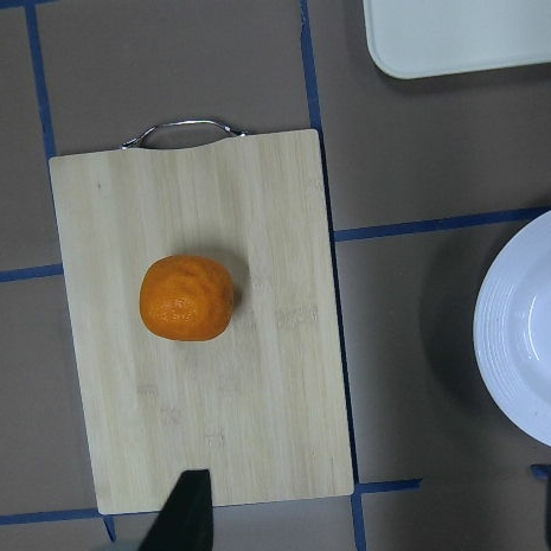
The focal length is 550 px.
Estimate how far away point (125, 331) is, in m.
0.497
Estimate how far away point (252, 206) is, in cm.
48.4
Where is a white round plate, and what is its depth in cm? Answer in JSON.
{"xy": [507, 325], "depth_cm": 47.2}
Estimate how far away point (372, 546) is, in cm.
52.1
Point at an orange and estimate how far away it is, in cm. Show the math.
Position in the image: (185, 299)
Endpoints: (140, 297), (235, 297)
Size in the image = 235 - 140 = 95 px
Physical size ≈ 7.5 cm
Distance from the camera = focal length × physical size / size in the image = 550 × 7.5 / 95 = 43.4 cm
